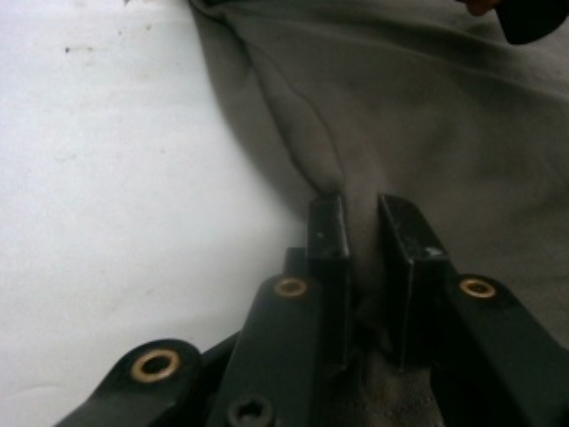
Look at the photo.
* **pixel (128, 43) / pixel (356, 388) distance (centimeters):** 15.4
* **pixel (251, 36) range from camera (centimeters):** 16.0
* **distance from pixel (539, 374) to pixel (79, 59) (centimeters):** 17.3
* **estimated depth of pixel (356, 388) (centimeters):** 8.2
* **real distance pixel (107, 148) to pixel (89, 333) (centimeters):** 6.1
